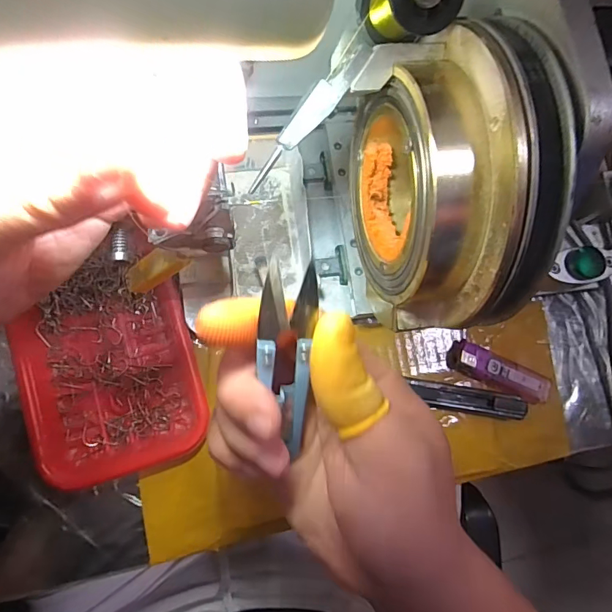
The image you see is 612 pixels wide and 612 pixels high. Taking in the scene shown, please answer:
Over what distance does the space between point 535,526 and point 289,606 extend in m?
1.34

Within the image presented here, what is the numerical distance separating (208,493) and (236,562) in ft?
0.52

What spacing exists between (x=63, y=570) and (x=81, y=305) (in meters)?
0.17

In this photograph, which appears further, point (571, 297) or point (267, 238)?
point (571, 297)

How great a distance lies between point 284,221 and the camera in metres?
0.31

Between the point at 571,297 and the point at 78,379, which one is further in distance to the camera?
the point at 571,297

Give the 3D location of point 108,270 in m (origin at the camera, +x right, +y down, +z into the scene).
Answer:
(-0.137, -0.024, 0.294)

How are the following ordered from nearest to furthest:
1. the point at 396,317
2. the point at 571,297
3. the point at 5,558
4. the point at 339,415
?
the point at 339,415 < the point at 396,317 < the point at 5,558 < the point at 571,297

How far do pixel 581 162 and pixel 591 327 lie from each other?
0.27 m

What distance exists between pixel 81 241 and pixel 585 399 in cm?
37.0

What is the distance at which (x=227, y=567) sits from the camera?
389 mm

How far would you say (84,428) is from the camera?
0.28 m

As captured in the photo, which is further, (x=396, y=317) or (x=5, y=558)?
(x=5, y=558)

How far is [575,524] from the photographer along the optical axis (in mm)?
1274

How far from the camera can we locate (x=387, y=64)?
0.15 meters

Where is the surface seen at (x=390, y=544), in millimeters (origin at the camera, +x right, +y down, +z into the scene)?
(30, 84, 150)

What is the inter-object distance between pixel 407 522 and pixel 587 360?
0.28 meters

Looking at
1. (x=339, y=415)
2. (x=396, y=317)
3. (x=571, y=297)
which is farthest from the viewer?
(x=571, y=297)

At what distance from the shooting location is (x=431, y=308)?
189 millimetres

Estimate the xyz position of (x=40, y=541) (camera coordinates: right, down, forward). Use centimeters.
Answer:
(-17.2, 15.2, 27.5)

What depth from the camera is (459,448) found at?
12.42 inches

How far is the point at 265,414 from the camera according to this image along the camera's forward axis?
0.16m

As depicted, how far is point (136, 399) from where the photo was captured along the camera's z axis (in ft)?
0.94
